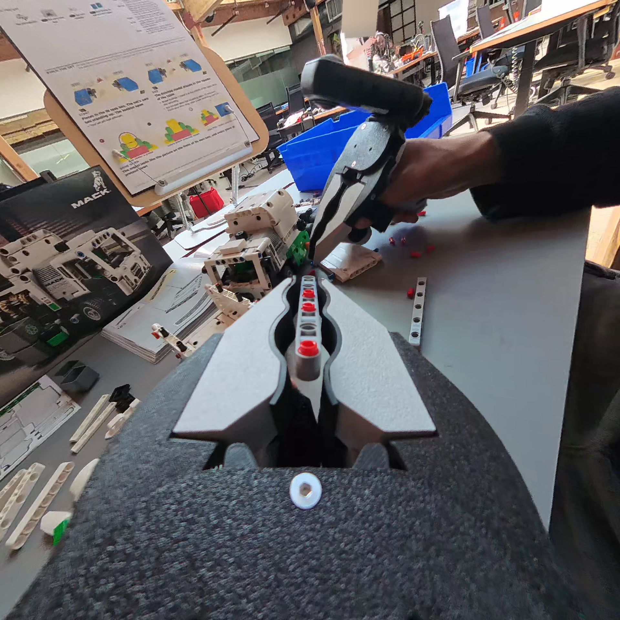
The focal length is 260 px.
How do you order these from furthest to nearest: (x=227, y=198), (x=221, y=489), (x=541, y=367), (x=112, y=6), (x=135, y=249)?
(x=227, y=198), (x=112, y=6), (x=135, y=249), (x=541, y=367), (x=221, y=489)

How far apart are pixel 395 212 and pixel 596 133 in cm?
17.4

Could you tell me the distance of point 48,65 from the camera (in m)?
0.434

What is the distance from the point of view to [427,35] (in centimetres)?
391.2

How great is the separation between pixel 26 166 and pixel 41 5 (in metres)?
5.971

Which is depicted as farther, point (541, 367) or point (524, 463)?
point (541, 367)

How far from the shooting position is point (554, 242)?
238 mm

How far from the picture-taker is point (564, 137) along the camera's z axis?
0.233m

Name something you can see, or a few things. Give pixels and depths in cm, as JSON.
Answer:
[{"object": "grey holed beam", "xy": [308, 322], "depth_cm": 9.4}]

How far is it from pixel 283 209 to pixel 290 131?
3239 mm

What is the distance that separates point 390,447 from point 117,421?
27.4 centimetres

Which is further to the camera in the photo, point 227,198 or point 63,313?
point 227,198

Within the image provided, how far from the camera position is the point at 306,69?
0.728 feet

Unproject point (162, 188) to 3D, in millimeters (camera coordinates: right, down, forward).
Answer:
(-267, -219, 469)

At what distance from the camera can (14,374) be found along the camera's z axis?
1.105ft

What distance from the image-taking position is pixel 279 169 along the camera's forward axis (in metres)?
4.935

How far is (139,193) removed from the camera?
46.8 cm

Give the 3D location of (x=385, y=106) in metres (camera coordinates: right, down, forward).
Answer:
(0.068, -0.185, 0.236)
